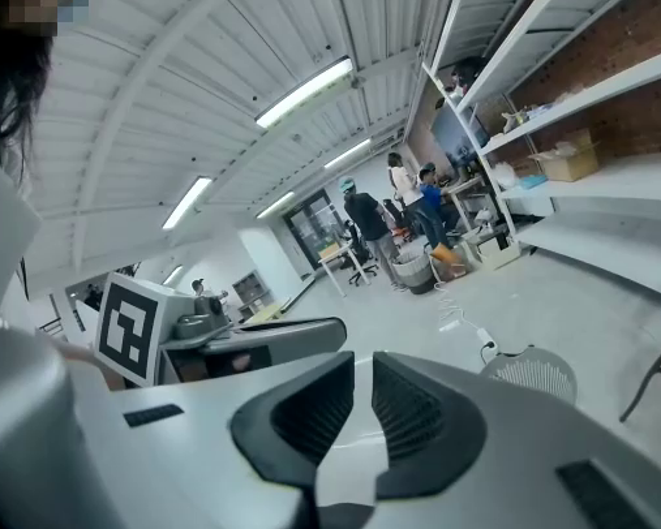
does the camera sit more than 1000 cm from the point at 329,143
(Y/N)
N

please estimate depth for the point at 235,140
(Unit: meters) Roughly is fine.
2.42 m

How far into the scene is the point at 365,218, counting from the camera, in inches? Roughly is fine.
82 in

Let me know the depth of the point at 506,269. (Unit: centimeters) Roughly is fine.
129 cm

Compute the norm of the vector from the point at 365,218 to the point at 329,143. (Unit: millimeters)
3072 mm

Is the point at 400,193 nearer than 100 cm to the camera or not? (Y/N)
N

